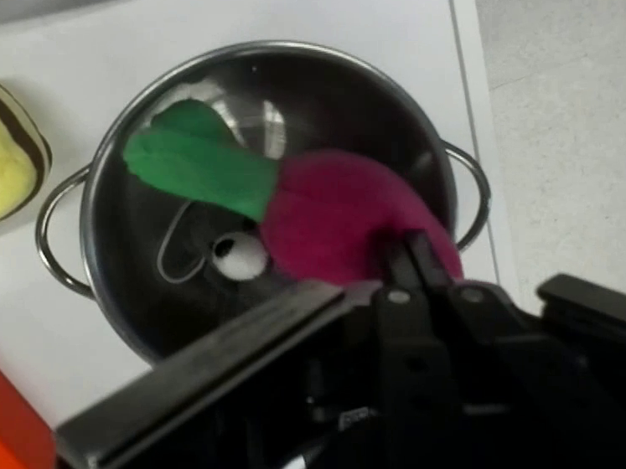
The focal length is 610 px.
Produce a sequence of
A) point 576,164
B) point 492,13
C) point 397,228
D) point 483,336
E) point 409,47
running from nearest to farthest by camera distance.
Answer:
point 483,336 → point 397,228 → point 409,47 → point 492,13 → point 576,164

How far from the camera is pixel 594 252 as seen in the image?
1203 mm

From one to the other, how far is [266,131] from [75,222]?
3.40 inches

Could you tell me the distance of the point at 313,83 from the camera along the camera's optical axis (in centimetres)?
20.9

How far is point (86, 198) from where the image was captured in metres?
0.186

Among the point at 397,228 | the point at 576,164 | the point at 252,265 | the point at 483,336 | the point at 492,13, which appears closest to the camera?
the point at 483,336

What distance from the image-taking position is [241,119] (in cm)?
22.2

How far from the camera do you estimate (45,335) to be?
0.257 meters

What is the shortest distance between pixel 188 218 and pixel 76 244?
2.07 inches

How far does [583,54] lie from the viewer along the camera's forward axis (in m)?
1.077

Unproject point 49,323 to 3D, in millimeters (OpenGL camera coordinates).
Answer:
(-110, -37, -256)

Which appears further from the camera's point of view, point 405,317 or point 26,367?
point 26,367

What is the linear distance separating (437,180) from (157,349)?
0.107 metres

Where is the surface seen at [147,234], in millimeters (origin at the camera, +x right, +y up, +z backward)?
(-61, 0, -224)

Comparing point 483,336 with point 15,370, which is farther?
point 15,370

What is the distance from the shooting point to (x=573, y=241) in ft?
3.902

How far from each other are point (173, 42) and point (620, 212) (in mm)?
1150

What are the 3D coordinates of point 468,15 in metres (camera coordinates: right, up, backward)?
(0.060, 0.084, -0.234)

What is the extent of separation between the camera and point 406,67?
239 millimetres

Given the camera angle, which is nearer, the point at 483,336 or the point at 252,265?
the point at 483,336

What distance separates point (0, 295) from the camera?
0.818ft

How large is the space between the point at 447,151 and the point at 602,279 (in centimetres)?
114.9
